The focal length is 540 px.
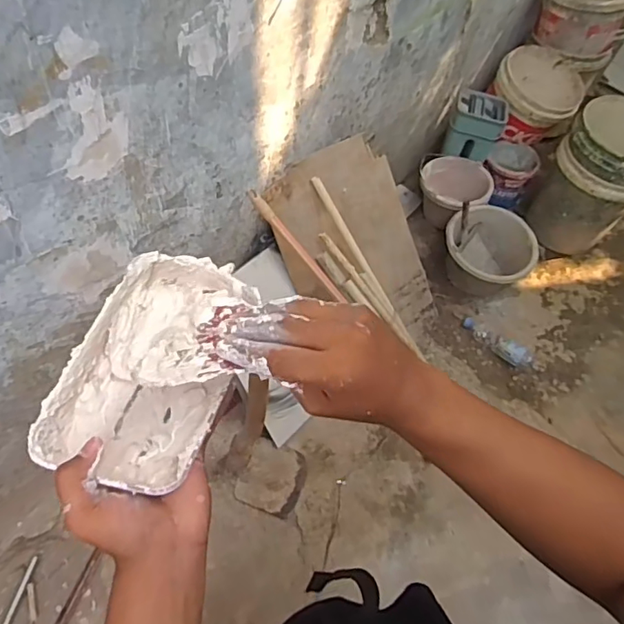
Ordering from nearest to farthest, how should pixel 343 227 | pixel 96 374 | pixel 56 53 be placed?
1. pixel 96 374
2. pixel 56 53
3. pixel 343 227

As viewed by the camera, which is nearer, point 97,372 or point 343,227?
point 97,372

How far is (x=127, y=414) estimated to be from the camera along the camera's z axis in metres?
0.414

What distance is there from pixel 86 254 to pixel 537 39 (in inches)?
82.99

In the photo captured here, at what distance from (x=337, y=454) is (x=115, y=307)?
126.0 cm

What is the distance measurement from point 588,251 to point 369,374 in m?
2.113

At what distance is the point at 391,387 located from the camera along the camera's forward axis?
14.78 inches

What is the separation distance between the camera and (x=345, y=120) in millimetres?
1401

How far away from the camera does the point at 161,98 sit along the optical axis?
0.818m

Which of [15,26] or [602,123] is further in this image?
[602,123]

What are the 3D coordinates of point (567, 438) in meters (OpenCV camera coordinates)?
(0.819, 0.399, 1.769)

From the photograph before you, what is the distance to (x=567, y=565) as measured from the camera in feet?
1.306

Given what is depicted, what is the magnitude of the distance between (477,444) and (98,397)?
0.282m

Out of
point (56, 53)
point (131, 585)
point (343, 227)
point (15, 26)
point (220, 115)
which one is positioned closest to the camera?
point (131, 585)

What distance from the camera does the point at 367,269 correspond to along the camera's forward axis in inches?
57.24

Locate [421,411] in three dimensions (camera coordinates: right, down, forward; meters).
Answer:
(0.078, 0.070, 0.392)

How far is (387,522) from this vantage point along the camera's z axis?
1517 mm

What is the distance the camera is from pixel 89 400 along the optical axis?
0.409 metres

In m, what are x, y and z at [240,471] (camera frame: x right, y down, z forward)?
(-0.201, 0.445, 1.543)

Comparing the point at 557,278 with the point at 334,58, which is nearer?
the point at 334,58

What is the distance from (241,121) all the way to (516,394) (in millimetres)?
1302

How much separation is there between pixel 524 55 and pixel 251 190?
66.78 inches

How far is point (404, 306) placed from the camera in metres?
1.759
